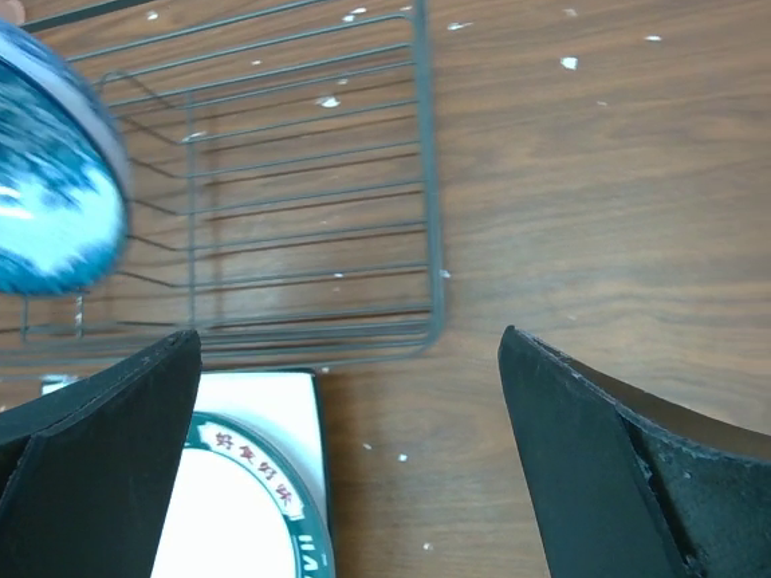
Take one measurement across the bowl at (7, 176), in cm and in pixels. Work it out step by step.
Actual size: about 9.2 cm
Edge pixels: (21, 28), (21, 294)
Size in the image = 294 - 28 = 266 px
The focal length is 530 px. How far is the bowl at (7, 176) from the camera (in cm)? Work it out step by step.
Distance = focal length * actual size / size in the image = 530 * 9.2 / 266 = 18.3 cm
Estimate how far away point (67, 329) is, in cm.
47.9
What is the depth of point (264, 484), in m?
0.337
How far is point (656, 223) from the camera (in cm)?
35.7
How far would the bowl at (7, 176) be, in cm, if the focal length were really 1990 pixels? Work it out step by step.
Distance = focal length * actual size / size in the image = 1990 * 9.2 / 266 = 68.8 cm
